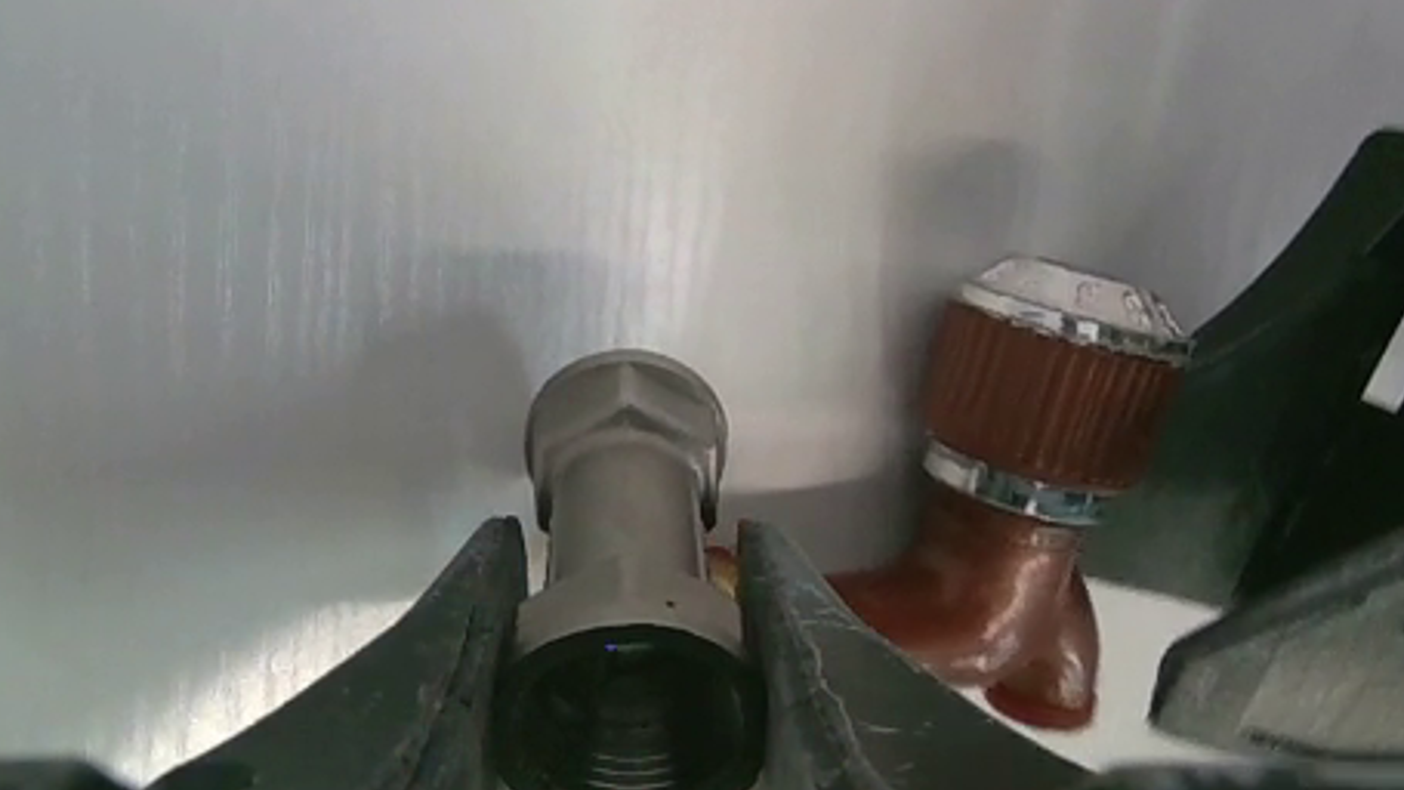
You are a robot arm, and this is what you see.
Measured across, the ribbed knob @ (x=1056, y=359) comes to 38 millimetres.
The distance between the lens and the grey fitting @ (x=631, y=695) is 118 millimetres.
The ribbed knob @ (x=1056, y=359) has a depth from the camera of 184 millimetres.
